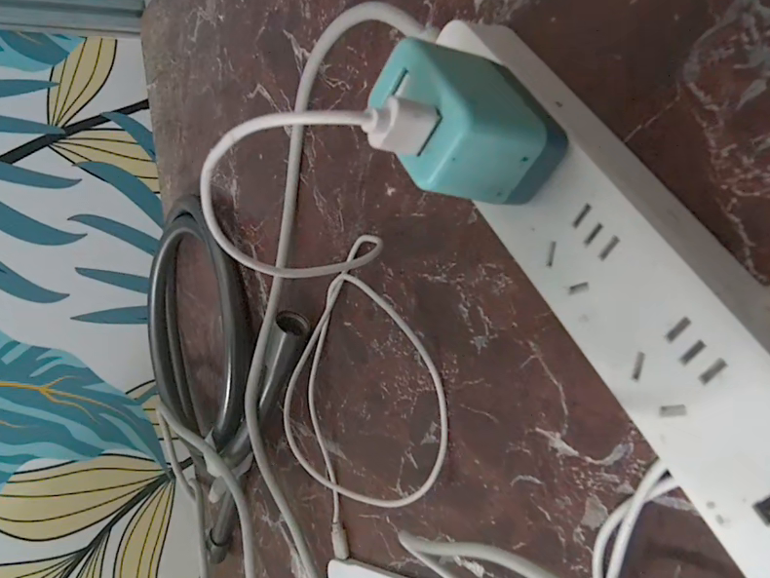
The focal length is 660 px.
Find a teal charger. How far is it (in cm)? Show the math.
Pixel: (491, 153)
Edges: (390, 55), (531, 196)
Size in the image = sqrt((531 - 390)**2 + (196 - 55)**2) = 199 px
Real size ~ 5.7 cm
Depth = focal length * real size / size in the image = 660 * 5.7 / 199 = 18.9 cm
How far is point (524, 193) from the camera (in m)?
0.200
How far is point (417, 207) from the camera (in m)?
0.304
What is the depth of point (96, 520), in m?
0.675
